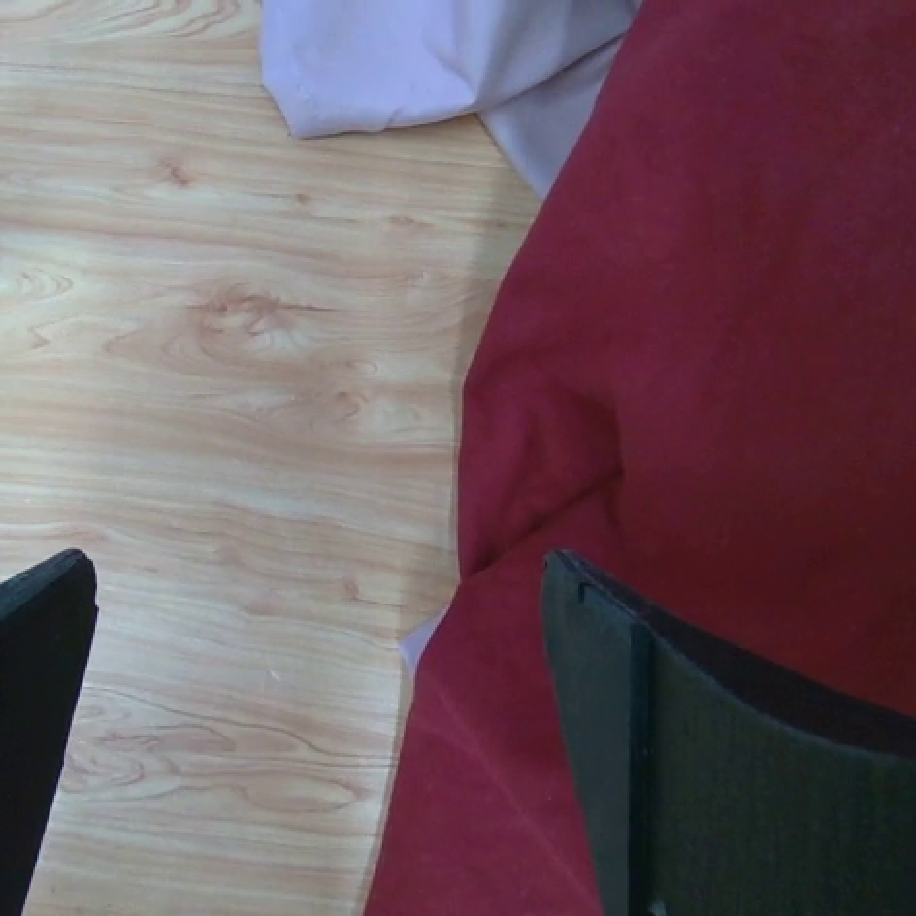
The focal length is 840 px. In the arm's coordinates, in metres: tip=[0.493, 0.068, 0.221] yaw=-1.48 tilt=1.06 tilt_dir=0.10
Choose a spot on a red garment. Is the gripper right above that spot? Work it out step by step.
Red garment: at (821, 389)
Where the gripper would land: (338, 601)
Offset right in the picture ≈ 0.116 m
Offset up in the picture ≈ 0.045 m
Picture right, in the arm's axes = (cos(yaw), sin(yaw)) = (cos(-1.48), sin(-1.48)) = (0.091, -0.996)
Picture up, in the arm's axes = (-sin(yaw), cos(yaw)) = (0.996, 0.091)
Move = offset right · picture right + offset up · picture up = 0.116 · (0.091, -0.996) + 0.045 · (0.996, 0.091) = (0.055, -0.111) m
Goal = tip + move = (0.493, 0.068) + (0.055, -0.111) = (0.548, -0.043) m
Length of the move = √(0.055² + (-0.111)²) = 0.124 m
Lined up (within 0.02 m)? 0.124 ≥ 0.02, so no
